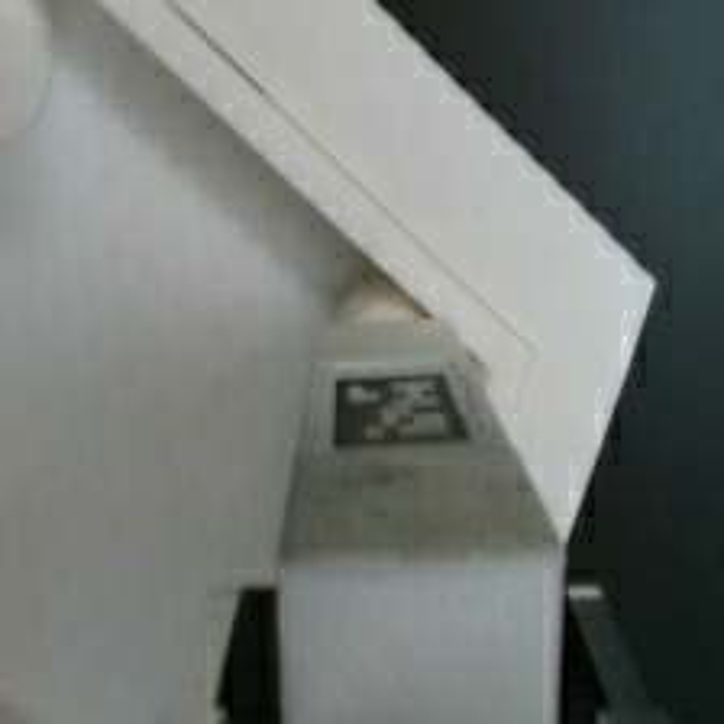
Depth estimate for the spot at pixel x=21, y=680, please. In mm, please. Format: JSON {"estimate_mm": 155}
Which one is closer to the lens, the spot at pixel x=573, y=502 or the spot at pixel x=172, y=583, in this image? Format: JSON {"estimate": "spot at pixel x=573, y=502"}
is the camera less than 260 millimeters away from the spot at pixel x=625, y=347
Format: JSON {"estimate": true}
